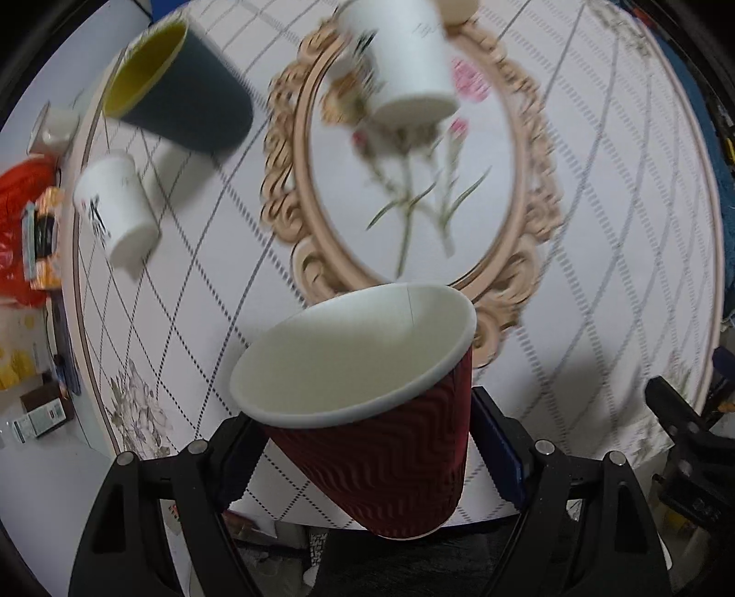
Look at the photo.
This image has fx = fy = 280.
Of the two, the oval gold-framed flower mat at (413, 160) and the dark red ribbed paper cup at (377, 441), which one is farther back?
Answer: the oval gold-framed flower mat
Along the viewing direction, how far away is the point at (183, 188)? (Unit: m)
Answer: 0.175 m
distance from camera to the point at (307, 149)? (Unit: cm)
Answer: 16.4 cm
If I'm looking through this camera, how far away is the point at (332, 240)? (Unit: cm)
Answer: 17.3 cm
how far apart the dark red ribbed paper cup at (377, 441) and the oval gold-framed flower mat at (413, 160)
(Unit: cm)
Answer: 16.1 cm
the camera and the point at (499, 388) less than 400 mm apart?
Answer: yes
